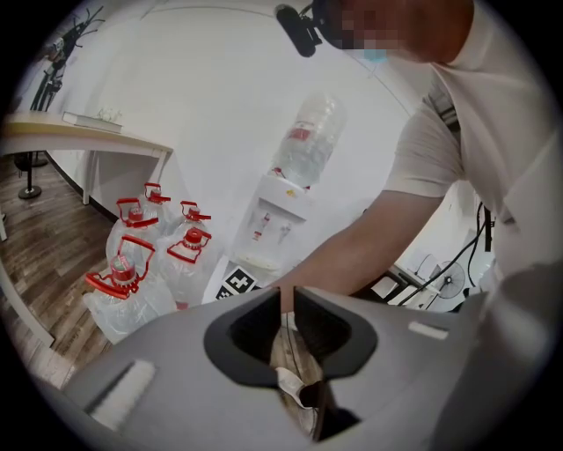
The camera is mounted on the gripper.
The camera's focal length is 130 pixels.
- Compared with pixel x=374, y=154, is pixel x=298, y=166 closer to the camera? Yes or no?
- Yes.
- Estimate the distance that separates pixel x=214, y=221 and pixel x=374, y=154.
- 123.0 cm.
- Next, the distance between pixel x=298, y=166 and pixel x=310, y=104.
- 49.6 cm.
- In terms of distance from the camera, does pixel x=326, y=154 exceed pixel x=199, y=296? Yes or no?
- Yes.
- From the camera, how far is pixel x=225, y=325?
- 5.5 cm.
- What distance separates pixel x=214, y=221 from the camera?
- 76.2 cm.
